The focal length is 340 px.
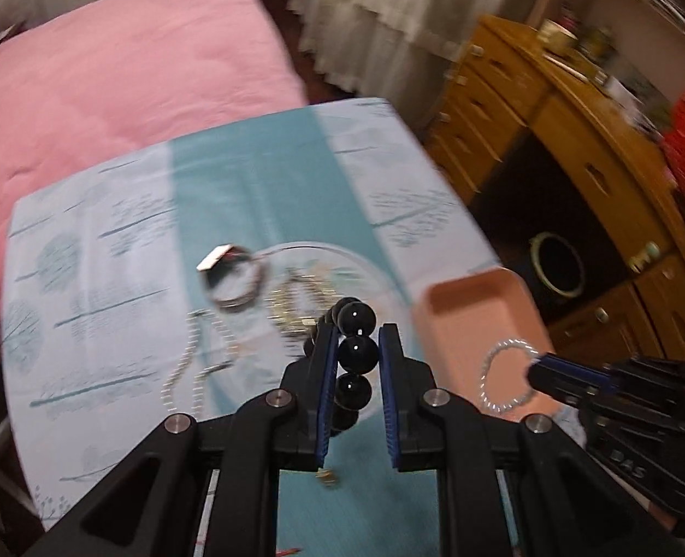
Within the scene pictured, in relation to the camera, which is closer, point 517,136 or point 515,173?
point 517,136

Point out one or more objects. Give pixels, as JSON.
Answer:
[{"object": "pearl bracelet", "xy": [505, 379]}]

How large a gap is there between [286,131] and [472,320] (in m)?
0.36

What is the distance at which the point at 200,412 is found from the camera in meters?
0.28

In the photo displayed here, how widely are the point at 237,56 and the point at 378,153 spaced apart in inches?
23.59

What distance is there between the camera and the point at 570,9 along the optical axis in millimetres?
691

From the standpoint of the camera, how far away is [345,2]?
1138 mm

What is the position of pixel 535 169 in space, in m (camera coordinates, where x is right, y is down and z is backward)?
(0.638, -0.349, -0.938)

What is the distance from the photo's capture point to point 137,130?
1.894ft

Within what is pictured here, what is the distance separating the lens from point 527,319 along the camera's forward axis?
0.34 metres

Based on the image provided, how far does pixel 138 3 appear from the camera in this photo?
2.994ft

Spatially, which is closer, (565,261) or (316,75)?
(565,261)

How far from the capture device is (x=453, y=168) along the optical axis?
3.687 feet

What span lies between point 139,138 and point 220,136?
0.30 m

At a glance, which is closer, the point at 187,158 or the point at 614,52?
the point at 187,158

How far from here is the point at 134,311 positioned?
1.031ft

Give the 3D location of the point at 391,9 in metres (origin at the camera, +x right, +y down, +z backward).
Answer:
(0.169, -0.968, -0.920)

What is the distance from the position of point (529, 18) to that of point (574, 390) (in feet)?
4.17
